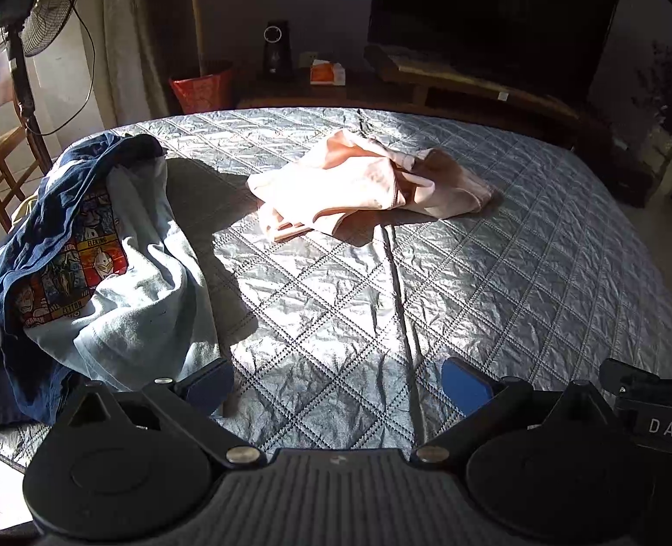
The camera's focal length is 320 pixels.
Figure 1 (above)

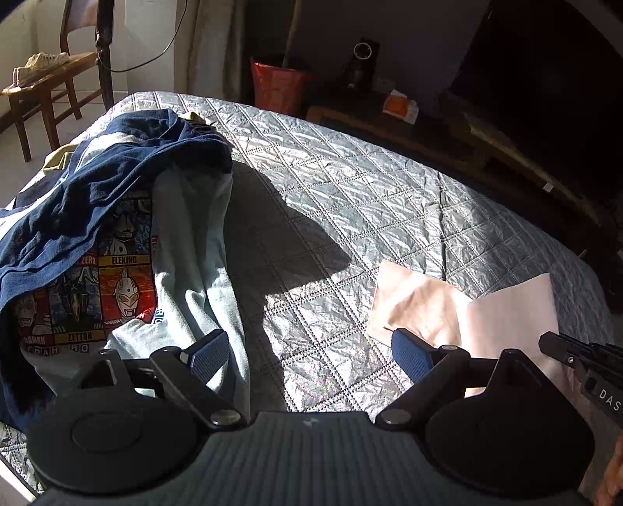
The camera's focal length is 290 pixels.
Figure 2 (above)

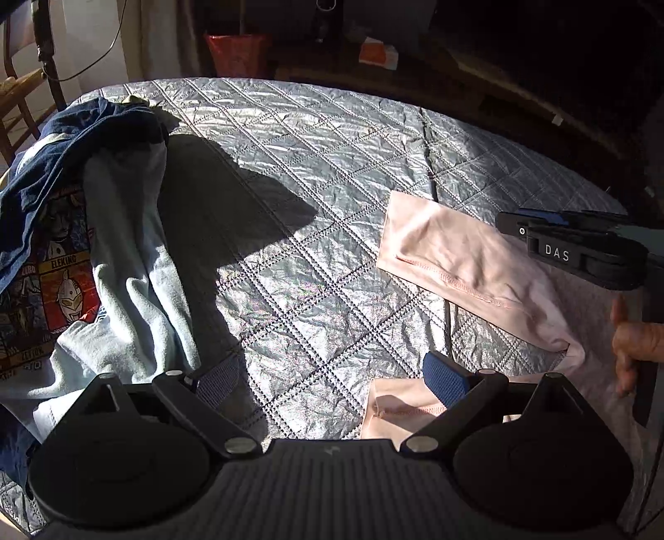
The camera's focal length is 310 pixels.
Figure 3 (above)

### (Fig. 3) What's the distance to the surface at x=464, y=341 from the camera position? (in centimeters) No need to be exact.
25

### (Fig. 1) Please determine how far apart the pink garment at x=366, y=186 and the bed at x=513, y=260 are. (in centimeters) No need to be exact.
21

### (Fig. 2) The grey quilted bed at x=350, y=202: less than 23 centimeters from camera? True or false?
False

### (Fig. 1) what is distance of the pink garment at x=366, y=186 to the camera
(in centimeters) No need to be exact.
37

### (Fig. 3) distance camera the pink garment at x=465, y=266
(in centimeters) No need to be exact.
27

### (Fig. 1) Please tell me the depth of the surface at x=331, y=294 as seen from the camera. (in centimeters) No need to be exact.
32

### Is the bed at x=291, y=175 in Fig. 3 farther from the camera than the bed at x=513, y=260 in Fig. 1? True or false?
False

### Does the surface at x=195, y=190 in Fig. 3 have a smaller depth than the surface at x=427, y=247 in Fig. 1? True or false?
True

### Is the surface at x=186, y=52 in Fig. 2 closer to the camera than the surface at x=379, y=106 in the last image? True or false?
False

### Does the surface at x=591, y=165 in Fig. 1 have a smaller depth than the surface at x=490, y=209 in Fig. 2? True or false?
False

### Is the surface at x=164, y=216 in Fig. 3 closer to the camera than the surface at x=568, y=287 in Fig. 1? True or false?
True

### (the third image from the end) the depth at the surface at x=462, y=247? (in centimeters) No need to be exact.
37

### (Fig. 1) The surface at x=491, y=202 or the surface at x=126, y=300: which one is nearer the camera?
surface at x=126, y=300

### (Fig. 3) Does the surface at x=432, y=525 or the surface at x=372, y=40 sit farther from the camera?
surface at x=372, y=40

